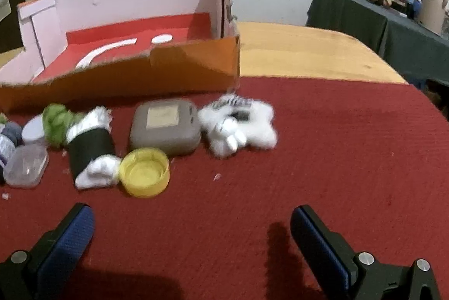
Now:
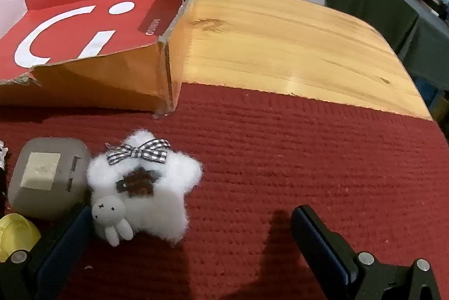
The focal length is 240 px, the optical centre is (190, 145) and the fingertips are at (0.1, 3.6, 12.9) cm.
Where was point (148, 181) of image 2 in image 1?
[244, 115]
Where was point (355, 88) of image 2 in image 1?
[350, 72]
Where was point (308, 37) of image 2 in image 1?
[306, 47]
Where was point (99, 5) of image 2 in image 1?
[140, 38]
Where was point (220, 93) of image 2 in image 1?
[263, 79]
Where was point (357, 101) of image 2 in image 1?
[352, 78]
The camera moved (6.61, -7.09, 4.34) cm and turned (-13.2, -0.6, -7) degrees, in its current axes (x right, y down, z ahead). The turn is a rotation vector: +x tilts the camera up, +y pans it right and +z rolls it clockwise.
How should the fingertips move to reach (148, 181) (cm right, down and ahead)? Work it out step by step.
Match in image 1: (244, 115)
Lens distortion: small
Without the rotation = (244, 115) rotated by (13.2, 0.6, 7) degrees = (257, 64)
Shift in y = 64 - 181 = -117 px
Pixels from centre = 64 - 145 = -81 px
Depth = (focal length * move down - pixels from centre * move ahead) / shift = (240 * (-7.09) - (-81) * 4.34) / (-117) = (-1701.6 - (-351.54)) / (-117) = -1350.06 / (-117) = 11.5 cm
Right of the camera = (x - centre x) * depth / focal length = (148 - 190) * 11.5 / 240 = -2.0 cm
Down from the camera = (y - centre y) * depth / focal length = (181 - 145) * 11.5 / 240 = 1.7 cm
Offset = (right, down, depth) - fingertips = (-2.0, 1.7, 11.5) - (0.1, 3.6, 12.9) = (-2.1, -1.9, -1.4) cm
Between the fingers? no
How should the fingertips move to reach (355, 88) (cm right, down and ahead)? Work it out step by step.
Match in image 1: (350, 72)
Lens distortion: too large to triangulate
Depth by eye ≈ 17.8 cm
Right of the camera ≈ 15.2 cm
Down from the camera ≈ -5.2 cm
Offset = (right, down, depth) - fingertips = (15.2, -5.2, 17.8) - (0.1, 3.6, 12.9) = (15.1, -8.8, 4.9) cm
Between the fingers? no
